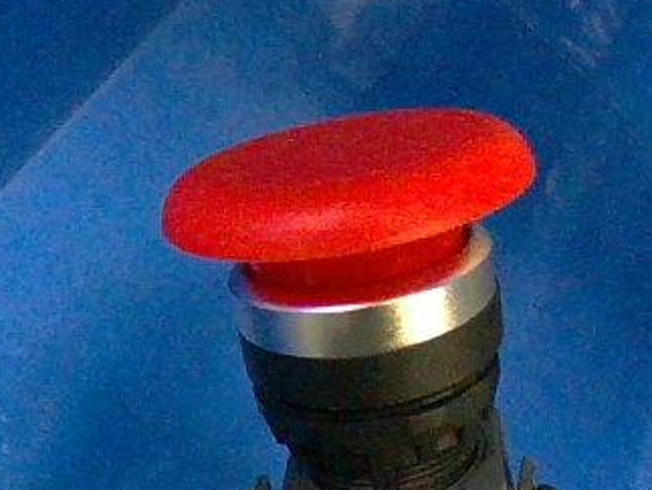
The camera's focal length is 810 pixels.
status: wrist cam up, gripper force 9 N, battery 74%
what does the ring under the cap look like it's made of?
It looks like shiny silver metal.
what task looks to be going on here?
Possibly pressing or inspecting a button
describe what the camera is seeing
A red mushroom-style push button with a silver collar and black base, tilted slightly in front of a blue background.
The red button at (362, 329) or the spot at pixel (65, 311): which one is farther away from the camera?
spot at pixel (65, 311)
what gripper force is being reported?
The reported gripper force is 9 N.
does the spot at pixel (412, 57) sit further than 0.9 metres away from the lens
No
